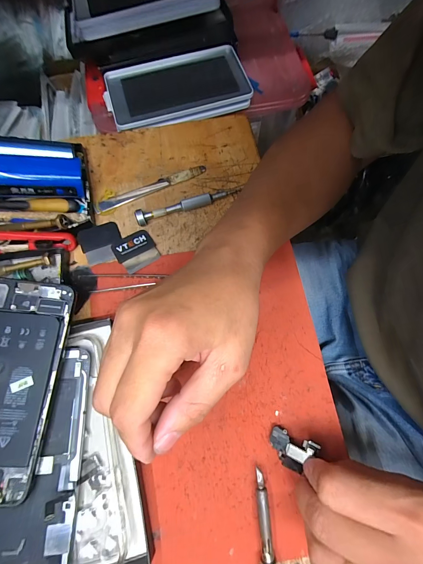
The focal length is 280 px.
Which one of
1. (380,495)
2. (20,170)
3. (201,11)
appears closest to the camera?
(380,495)

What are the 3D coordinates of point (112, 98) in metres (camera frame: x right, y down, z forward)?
(-0.127, -0.238, 0.357)

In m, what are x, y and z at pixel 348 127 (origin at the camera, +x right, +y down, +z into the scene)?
(0.137, -0.155, 0.265)

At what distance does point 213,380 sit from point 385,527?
0.395ft

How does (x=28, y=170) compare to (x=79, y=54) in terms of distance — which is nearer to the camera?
(x=28, y=170)

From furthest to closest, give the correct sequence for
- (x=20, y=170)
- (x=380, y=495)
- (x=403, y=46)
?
(x=20, y=170) → (x=403, y=46) → (x=380, y=495)

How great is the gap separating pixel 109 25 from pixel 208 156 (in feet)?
0.642

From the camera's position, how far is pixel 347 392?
0.374 metres

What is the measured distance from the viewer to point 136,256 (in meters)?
0.282

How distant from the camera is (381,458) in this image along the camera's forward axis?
1.019ft

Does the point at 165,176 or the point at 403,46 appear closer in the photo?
the point at 403,46

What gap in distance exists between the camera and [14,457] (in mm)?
207

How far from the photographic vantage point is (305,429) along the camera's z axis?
0.755ft

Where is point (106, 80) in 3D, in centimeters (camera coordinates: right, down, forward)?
(-13.7, -26.6, 36.3)

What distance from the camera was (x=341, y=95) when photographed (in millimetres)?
273

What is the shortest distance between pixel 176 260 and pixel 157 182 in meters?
0.099

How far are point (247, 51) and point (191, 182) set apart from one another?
299 mm

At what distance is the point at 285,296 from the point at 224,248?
0.101 m

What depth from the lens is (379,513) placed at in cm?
15.0

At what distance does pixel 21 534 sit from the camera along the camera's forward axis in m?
0.205

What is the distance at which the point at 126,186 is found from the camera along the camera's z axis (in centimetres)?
31.1

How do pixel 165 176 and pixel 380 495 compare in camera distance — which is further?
pixel 165 176

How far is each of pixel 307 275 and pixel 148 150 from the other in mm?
293
